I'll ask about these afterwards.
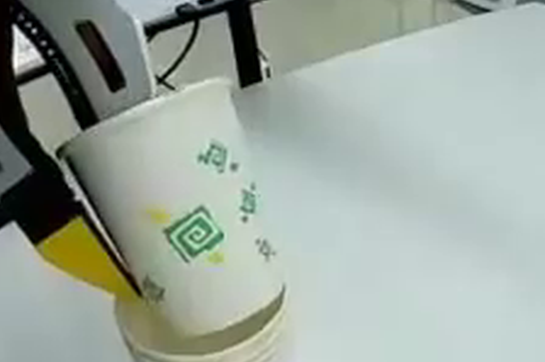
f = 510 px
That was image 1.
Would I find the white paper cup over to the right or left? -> left
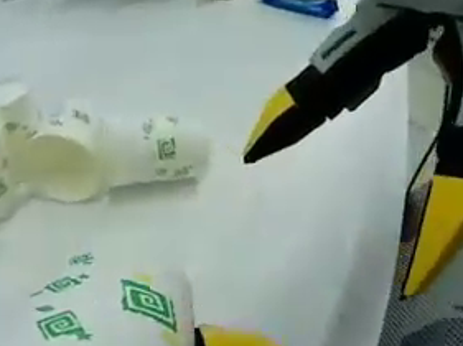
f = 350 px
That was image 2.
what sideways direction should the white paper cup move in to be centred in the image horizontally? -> right
